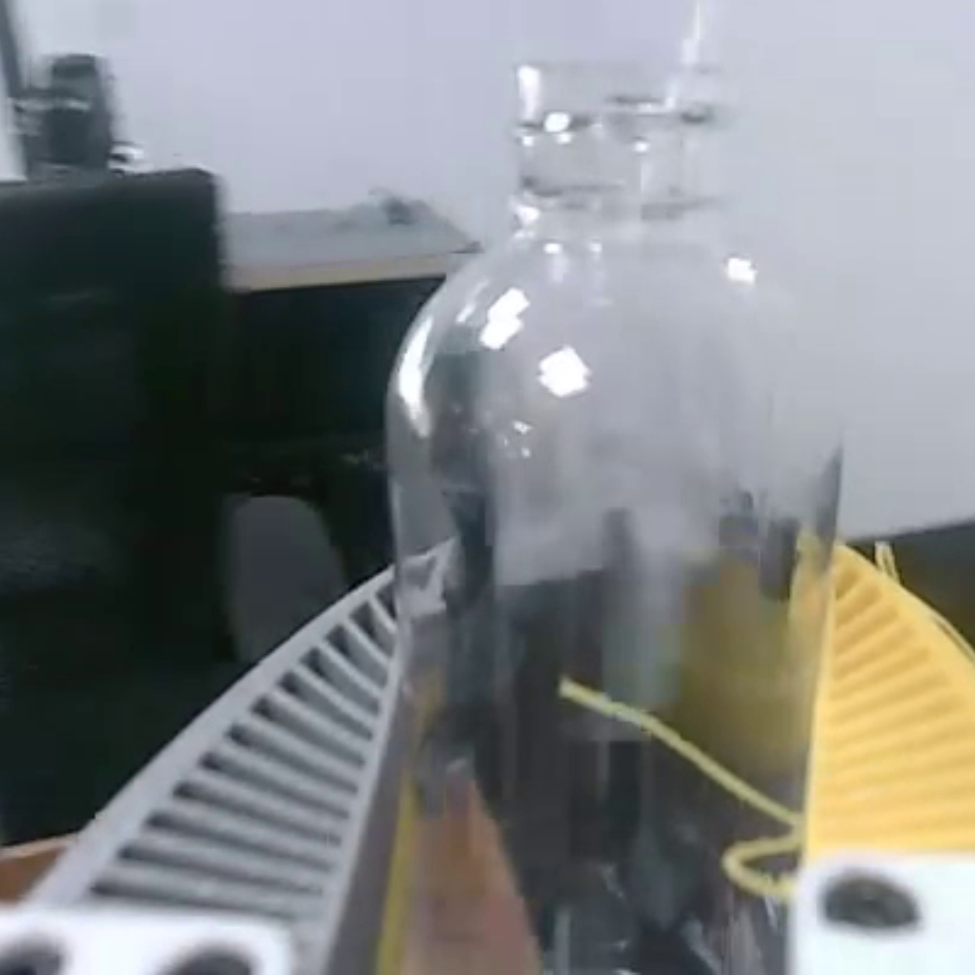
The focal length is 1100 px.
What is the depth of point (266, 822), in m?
0.087
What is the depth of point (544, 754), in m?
0.096
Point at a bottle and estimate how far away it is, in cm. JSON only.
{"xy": [617, 452], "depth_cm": 9.1}
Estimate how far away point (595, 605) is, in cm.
9.3
